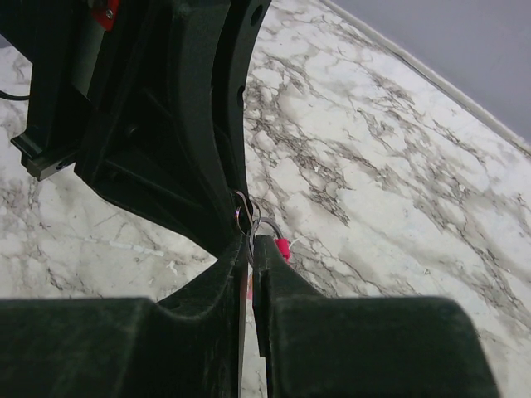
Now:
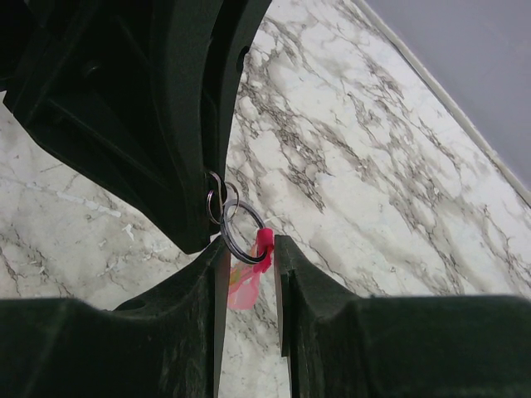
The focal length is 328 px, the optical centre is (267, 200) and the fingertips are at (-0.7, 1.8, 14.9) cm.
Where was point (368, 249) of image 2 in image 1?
[399, 255]
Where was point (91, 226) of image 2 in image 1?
[140, 267]
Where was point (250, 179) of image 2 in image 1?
[274, 205]
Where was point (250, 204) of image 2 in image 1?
[275, 222]
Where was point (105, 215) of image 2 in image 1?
[151, 256]
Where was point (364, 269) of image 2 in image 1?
[397, 275]
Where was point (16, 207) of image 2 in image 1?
[78, 259]
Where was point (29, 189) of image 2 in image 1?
[87, 242]
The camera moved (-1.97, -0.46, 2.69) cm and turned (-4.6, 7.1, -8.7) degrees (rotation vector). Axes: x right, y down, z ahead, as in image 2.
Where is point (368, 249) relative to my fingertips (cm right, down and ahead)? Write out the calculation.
In image 1: (399, 255)
Lens distortion: small
With the camera's turn undone = (399, 255) rotated by (4.6, -7.1, 8.7) degrees = (345, 242)
Disparity in x = 345 − 368 = -23 px
Pixels from centre = 345 − 267 = 78 px
Depth = (focal length × move right − pixels from centre × move ahead) / disparity = (328 × (-1.97) − 78 × 2.69) / (-23) = (-646.16 − 209.82) / (-23) = -855.98 / (-23) = 37.2 cm
Right of the camera ≈ 11.6 cm
Down from the camera ≈ 5.6 cm
From the fingertips = (right, down, depth) − fingertips = (11.6, 5.6, 37.2) − (-0.7, 1.8, 14.9) = (12.3, 3.8, 22.3) cm
Would the fingertips close on that exact spot? no
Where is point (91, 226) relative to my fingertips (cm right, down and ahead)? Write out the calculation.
In image 1: (140, 267)
Lens distortion: small
With the camera's turn undone = (140, 267) rotated by (4.6, -7.1, 8.7) degrees = (85, 219)
Disparity in y = 219 − 226 = -7 px, too small to triangulate
Depth ≈ 30.4 cm
Right of the camera = (x − centre x) × depth / focal length = (91 − 267) × 30.4 / 328 = -16.3 cm
Down from the camera = (y − centre y) × depth / focal length = (226 − 200) × 30.4 / 328 = 2.4 cm
From the fingertips = (right, down, depth) − fingertips = (-16.3, 2.4, 30.4) − (-0.7, 1.8, 14.9) = (-15.6, 0.6, 15.5) cm
Would the fingertips close on that exact spot? no
